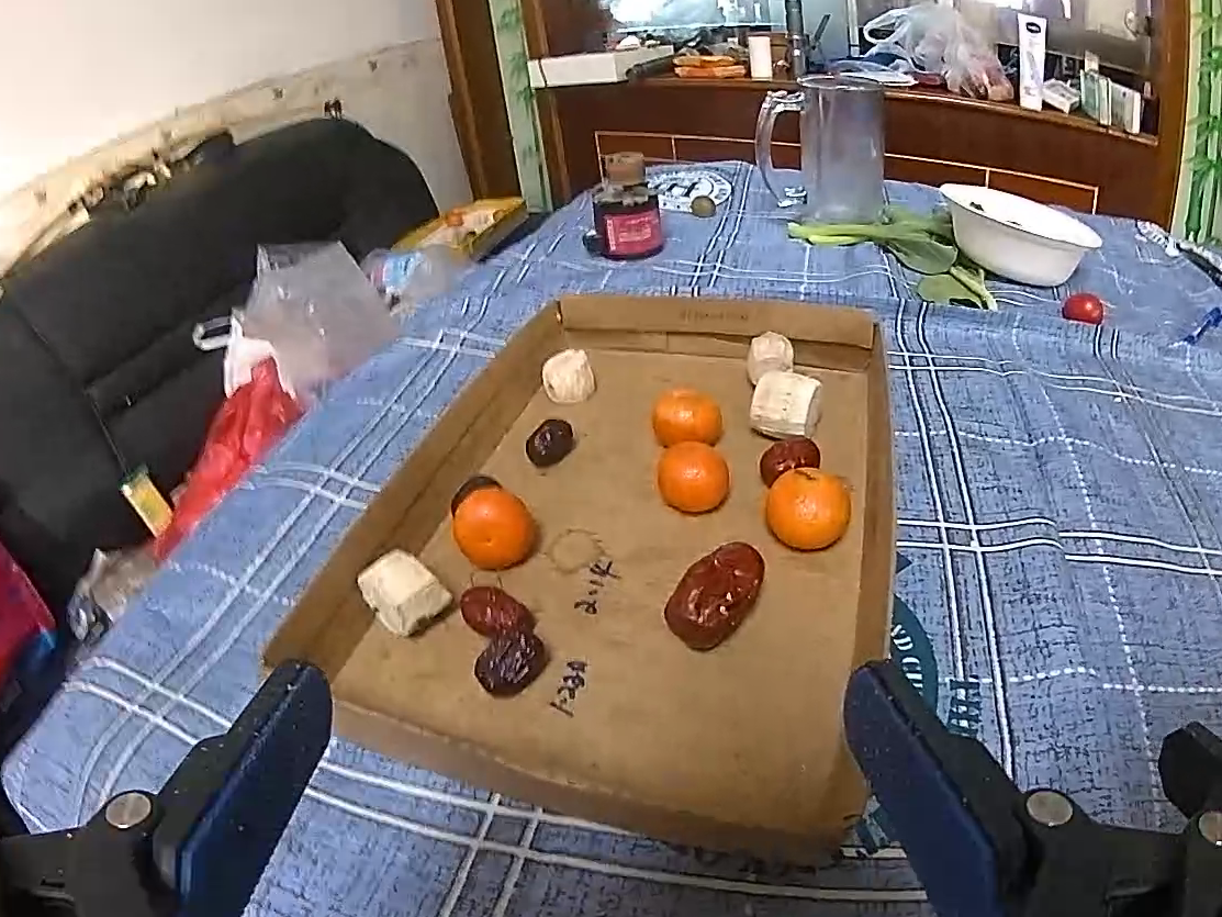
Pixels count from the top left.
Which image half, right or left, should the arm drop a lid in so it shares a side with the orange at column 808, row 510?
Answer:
right
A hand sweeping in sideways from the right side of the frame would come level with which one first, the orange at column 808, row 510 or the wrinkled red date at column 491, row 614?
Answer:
the orange
